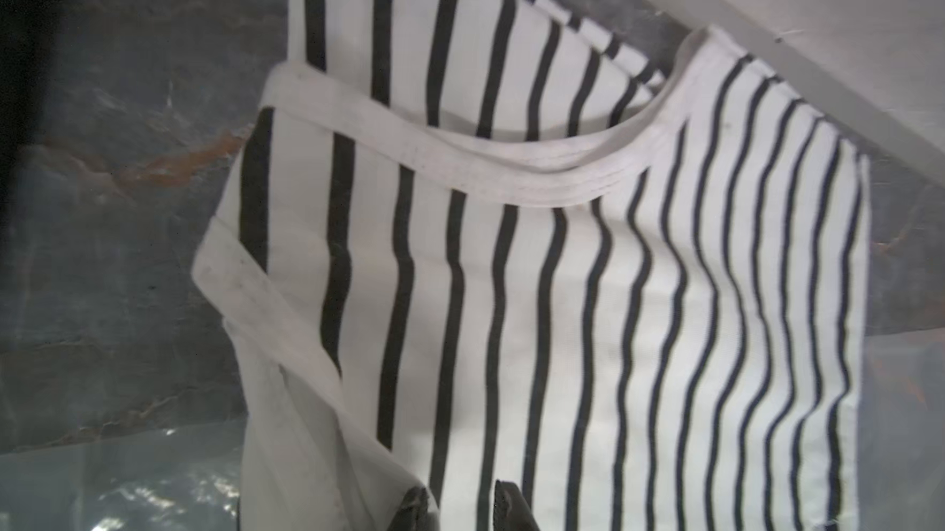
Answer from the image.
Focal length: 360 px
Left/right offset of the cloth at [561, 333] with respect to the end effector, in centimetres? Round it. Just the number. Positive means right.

4

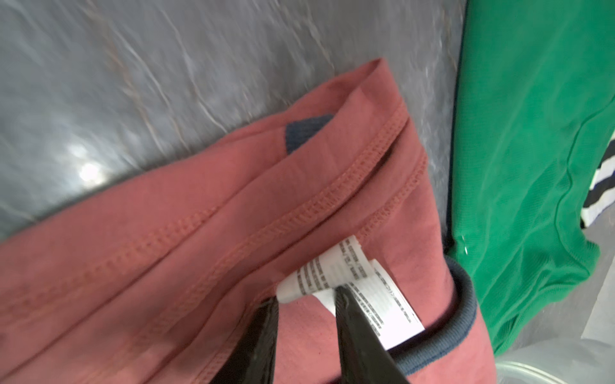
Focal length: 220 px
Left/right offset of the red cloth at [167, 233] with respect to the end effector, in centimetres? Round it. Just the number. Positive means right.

-5

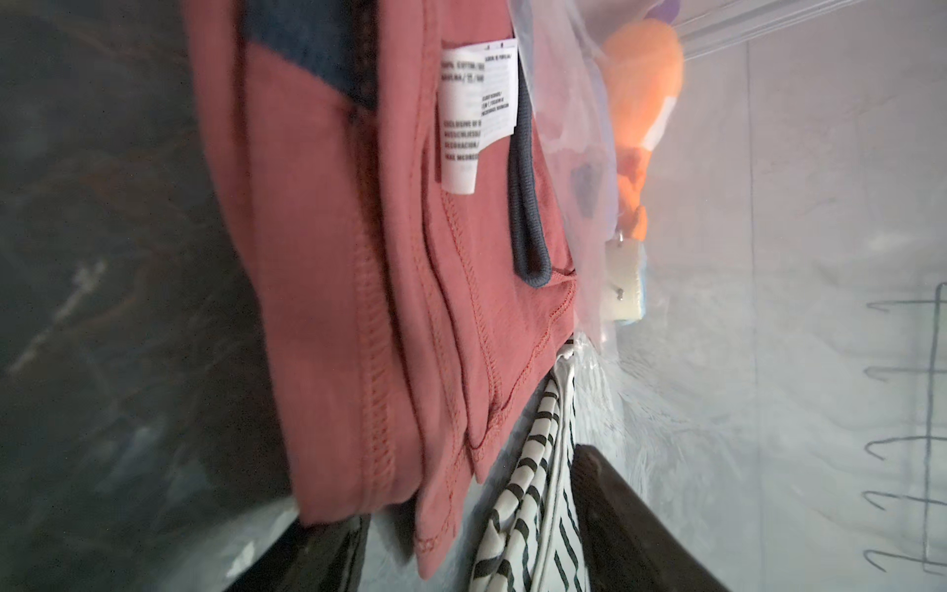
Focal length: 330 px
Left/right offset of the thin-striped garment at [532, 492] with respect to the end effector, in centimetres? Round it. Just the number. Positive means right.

3

